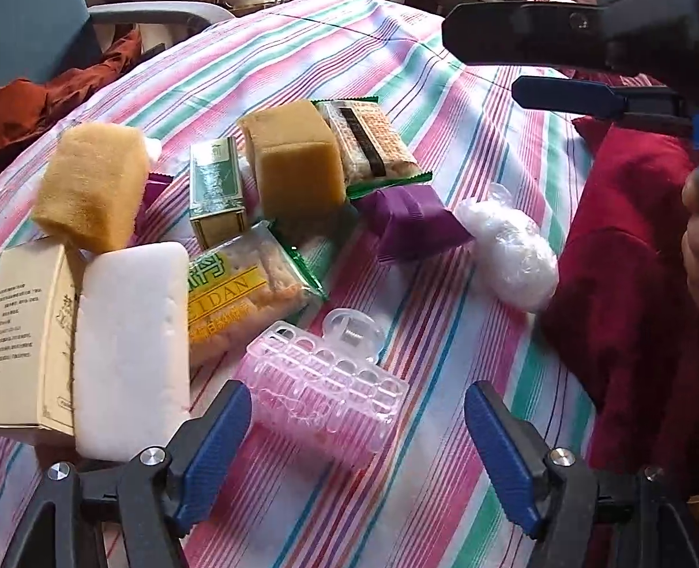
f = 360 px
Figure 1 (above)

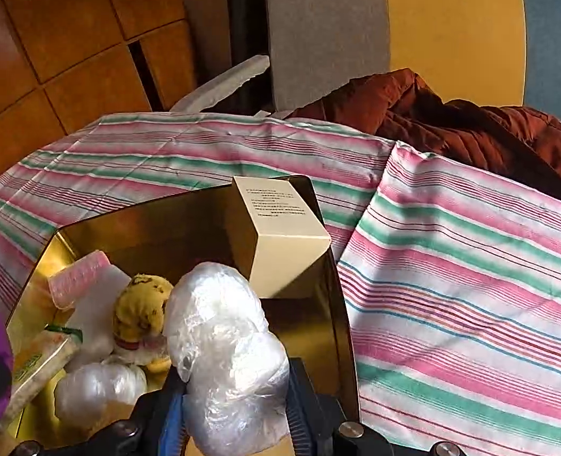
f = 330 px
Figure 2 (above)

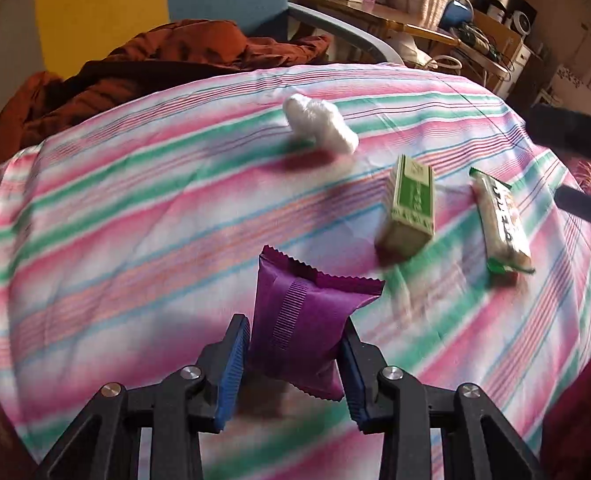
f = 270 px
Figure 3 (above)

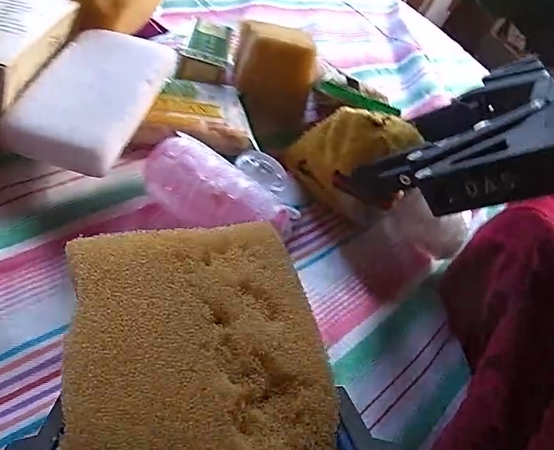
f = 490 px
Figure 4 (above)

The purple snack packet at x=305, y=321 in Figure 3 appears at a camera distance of 9.7cm.
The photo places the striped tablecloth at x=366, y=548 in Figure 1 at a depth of 12.5cm.
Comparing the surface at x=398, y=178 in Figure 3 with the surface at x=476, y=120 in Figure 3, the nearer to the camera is the surface at x=398, y=178 in Figure 3.
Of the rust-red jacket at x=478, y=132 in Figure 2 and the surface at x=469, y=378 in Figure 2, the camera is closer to the surface at x=469, y=378 in Figure 2.
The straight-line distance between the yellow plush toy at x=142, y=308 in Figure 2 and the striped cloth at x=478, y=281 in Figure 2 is 26.4cm.
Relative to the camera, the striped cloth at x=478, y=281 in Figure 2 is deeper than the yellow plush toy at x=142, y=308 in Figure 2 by 6.2cm.
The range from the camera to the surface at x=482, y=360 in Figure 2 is 19.3cm.
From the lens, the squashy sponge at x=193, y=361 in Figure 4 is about 10.0cm away.
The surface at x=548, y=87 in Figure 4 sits 20.3cm from the camera.
